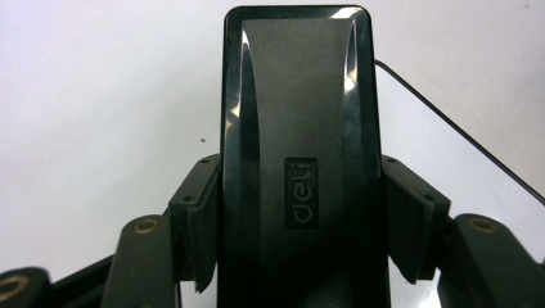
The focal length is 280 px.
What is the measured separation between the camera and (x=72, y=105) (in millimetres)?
175

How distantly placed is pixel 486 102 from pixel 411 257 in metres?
0.181

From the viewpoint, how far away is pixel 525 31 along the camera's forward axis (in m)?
0.214

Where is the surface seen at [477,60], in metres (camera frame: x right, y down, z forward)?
(0.150, -0.068, 0.203)

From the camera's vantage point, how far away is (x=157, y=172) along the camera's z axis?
0.165 m

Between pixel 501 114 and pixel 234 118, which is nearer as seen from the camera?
pixel 234 118

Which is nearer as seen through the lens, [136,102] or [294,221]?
[294,221]

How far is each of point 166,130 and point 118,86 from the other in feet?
0.150

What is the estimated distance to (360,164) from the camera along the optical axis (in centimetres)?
7.8

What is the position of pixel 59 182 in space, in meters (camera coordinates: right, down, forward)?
(-0.123, 0.017, 0.160)

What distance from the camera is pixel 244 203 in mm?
77

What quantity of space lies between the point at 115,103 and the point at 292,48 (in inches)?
5.60

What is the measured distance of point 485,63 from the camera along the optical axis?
0.202 metres

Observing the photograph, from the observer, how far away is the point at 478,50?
206 mm

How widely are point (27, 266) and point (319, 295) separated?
16.1 centimetres

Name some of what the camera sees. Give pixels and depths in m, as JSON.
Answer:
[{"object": "stapler", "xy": [298, 146], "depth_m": 0.078}]

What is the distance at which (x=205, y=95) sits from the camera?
0.182 metres

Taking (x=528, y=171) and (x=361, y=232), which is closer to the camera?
(x=361, y=232)
